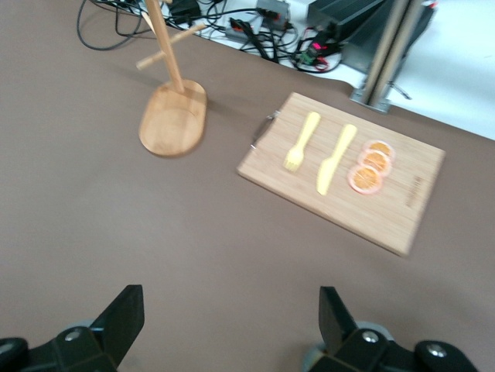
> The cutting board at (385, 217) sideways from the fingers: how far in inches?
Right 9.7 in
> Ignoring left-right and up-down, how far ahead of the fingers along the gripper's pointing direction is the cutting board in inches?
14.1 in
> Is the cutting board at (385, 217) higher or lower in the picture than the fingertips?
Higher
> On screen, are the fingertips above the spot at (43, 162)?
No
